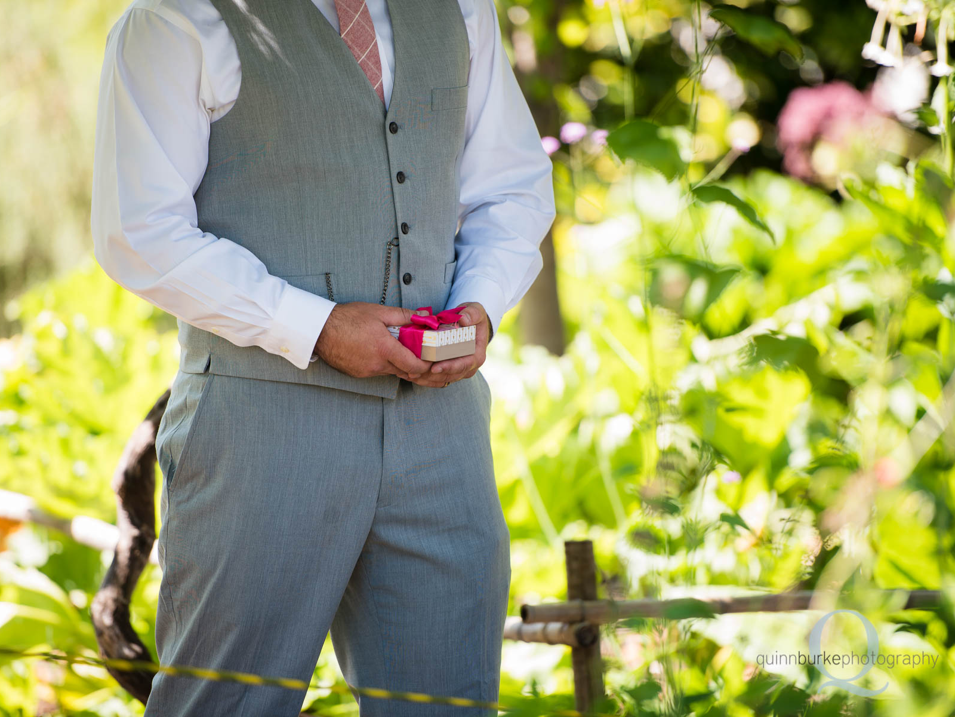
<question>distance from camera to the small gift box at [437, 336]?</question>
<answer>approximately 198.3 cm</answer>
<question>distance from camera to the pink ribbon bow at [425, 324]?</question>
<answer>approximately 200.0 cm</answer>
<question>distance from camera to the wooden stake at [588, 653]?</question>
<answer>approximately 261.3 cm</answer>
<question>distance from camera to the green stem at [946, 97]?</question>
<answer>approximately 200.2 cm</answer>
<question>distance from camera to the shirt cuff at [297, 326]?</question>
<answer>approximately 195.0 cm</answer>
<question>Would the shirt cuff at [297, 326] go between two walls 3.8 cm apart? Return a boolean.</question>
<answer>false</answer>
